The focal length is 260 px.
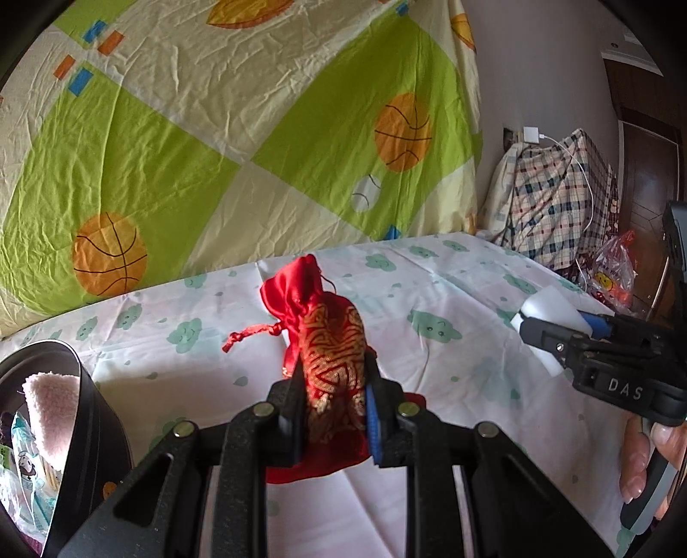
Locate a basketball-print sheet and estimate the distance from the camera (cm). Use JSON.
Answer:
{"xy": [215, 128], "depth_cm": 28.3}

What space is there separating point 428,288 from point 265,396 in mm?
248

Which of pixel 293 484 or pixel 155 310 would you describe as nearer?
pixel 293 484

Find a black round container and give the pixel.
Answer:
[82, 412]

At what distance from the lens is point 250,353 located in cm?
24.0

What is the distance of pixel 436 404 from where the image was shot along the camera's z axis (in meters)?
0.180

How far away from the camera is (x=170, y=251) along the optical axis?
1.146 ft

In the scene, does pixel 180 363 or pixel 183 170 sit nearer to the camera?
pixel 180 363

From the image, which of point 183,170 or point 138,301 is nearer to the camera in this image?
point 183,170

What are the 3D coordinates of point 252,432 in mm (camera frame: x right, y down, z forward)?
(-24, 39, 65)

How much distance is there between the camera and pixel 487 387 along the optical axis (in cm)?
18.7

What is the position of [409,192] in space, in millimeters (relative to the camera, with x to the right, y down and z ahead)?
(146, -200, 481)

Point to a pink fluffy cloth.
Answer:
(52, 408)

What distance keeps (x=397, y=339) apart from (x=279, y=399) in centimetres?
18.7

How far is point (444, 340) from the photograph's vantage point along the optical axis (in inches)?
9.69

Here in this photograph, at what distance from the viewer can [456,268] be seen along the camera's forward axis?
38.9cm

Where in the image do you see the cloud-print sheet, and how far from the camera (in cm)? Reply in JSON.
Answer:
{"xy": [451, 378], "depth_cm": 20.2}

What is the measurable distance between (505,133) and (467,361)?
2.323ft

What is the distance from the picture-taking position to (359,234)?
484 mm

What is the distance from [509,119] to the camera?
51.3 centimetres

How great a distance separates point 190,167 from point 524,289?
523mm
